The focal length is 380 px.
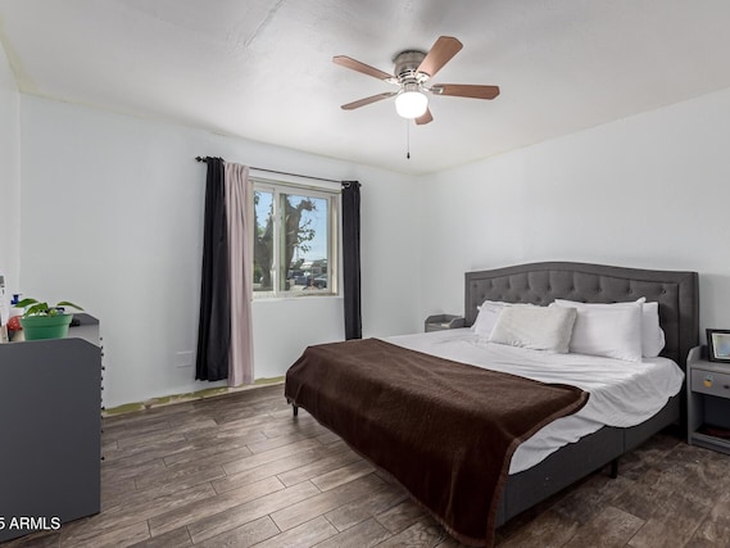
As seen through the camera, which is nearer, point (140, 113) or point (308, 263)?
point (140, 113)

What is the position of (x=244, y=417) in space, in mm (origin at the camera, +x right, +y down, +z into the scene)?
(-1001, 1200, 3255)

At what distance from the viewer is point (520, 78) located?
2606 mm

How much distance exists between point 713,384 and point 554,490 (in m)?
1.59

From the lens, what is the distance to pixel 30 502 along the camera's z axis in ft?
5.95

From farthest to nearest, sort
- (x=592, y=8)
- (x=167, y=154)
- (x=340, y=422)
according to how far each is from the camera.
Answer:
(x=167, y=154) > (x=340, y=422) > (x=592, y=8)

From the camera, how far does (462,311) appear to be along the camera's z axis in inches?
186

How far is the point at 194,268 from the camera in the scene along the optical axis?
3702 mm

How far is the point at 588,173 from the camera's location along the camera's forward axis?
3.48 m

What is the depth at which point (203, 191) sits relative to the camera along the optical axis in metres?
3.76

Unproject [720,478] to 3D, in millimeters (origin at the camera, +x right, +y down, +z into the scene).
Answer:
(2072, 1189, 2161)

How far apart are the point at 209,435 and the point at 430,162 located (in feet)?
12.0

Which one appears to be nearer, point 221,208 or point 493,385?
point 493,385

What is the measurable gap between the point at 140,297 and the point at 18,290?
782 mm

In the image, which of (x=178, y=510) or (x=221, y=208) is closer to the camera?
(x=178, y=510)

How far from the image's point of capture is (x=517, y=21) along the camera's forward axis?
2005 mm

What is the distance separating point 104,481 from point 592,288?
3.81 m

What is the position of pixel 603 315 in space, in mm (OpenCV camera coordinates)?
(1853, 318, 2911)

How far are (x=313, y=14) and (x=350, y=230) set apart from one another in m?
2.70

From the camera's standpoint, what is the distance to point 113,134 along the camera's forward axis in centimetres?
332

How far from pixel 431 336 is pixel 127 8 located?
10.3 ft

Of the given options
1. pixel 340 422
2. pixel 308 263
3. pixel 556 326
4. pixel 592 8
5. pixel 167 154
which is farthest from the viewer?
pixel 308 263

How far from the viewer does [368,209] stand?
4.88 meters
